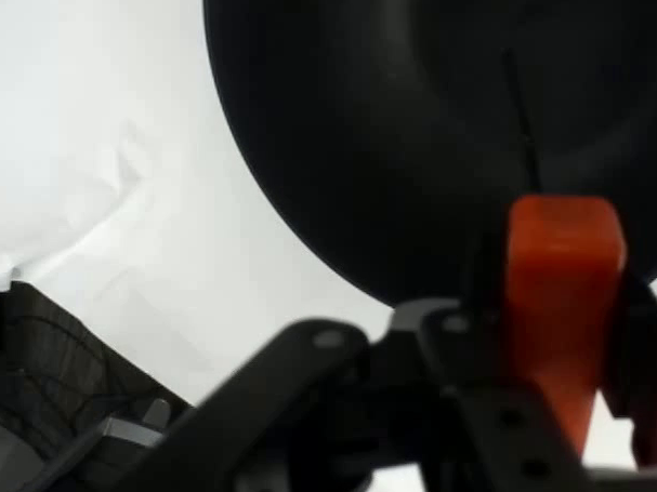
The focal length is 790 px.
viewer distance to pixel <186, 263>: 0.407 m.
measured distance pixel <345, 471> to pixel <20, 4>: 0.362 m.
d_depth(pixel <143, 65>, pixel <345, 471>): 0.260 m.
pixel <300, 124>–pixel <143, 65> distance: 0.117 m.
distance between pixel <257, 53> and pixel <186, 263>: 0.150 m.
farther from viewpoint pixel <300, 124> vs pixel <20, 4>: Pixel <20, 4>.
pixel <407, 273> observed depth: 0.289 m.
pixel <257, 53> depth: 0.286 m.
